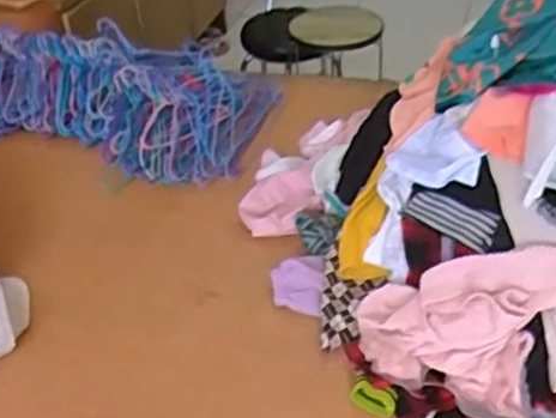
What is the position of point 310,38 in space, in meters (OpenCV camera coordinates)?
(0.096, -0.486, 2.177)

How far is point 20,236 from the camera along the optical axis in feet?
4.78

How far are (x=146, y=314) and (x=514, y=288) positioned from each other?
63.5 cm

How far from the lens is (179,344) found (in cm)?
124.3

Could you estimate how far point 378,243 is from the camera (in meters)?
1.23

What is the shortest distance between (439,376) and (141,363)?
478mm

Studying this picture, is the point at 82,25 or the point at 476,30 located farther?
the point at 82,25

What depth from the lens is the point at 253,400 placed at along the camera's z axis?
110.9 cm

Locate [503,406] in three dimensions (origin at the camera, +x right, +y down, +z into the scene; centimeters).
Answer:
(30.8, 27.0, 99.1)

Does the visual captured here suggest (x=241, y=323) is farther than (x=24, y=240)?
No

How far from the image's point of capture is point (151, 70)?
67.25 inches

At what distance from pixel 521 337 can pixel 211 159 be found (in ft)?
2.51

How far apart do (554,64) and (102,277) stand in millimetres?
849

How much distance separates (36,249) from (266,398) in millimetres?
571

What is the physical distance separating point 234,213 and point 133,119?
0.34 m

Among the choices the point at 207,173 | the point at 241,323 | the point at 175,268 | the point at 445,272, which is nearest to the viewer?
the point at 445,272

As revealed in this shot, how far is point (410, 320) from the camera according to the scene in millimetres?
1089

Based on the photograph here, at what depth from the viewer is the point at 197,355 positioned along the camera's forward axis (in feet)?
3.94

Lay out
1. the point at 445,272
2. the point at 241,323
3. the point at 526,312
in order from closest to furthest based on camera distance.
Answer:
the point at 526,312 → the point at 445,272 → the point at 241,323

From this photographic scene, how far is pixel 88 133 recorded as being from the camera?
1.67m

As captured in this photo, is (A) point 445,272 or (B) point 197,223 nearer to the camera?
(A) point 445,272

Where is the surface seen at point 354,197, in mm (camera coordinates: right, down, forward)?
(138, -21, 1355)

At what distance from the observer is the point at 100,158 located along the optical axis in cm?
158.8
